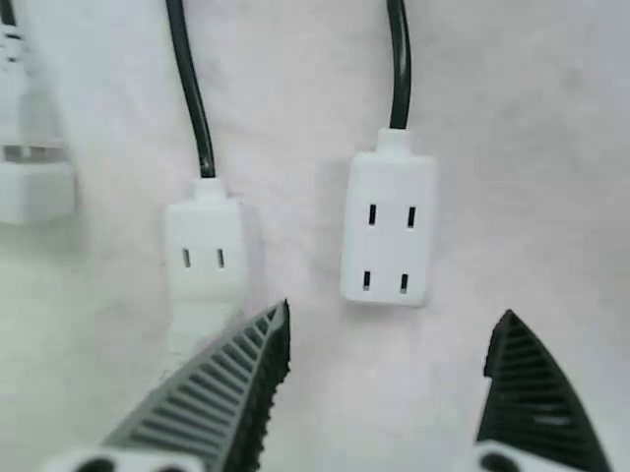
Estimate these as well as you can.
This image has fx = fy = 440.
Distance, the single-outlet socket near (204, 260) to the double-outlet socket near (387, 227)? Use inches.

2.5 in.

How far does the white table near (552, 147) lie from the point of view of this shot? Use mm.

145 mm.

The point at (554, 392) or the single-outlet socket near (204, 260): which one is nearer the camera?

The point at (554, 392).

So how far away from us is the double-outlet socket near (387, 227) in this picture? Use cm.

14.6 cm.

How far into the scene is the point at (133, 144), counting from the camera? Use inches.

6.5 in.

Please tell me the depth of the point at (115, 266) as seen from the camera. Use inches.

7.1 in.

